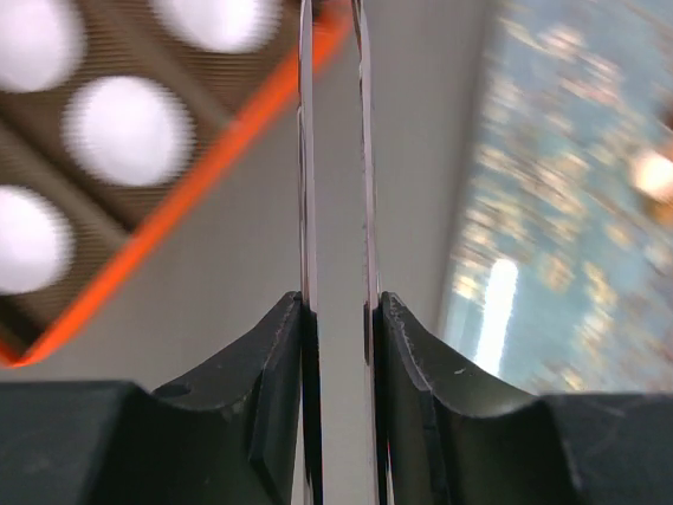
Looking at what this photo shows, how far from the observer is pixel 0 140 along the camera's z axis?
30.9 cm

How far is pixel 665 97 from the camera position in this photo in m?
0.359

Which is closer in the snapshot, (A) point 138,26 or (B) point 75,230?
(A) point 138,26

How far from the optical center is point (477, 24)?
0.347 m

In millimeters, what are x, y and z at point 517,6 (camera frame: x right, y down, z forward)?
(138, -188, 345)

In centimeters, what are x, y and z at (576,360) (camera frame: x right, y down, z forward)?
(19.9, 8.9, 38.1)

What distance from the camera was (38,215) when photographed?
0.312m

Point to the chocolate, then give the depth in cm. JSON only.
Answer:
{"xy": [662, 175], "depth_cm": 34.9}

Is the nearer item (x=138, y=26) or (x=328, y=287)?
(x=138, y=26)

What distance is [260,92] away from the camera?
1.082ft

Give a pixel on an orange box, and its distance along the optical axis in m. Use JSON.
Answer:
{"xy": [227, 124], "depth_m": 0.299}

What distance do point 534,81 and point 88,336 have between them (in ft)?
1.307

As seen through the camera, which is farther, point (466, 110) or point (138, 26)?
point (466, 110)

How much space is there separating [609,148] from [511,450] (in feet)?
1.304

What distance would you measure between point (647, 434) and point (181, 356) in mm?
369

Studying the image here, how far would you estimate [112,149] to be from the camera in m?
0.310

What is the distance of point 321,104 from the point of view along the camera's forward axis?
34.7cm

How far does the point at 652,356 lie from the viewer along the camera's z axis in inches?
15.14

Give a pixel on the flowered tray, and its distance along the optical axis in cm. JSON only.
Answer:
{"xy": [570, 256], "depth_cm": 36.9}

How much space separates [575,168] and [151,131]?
31.8 centimetres
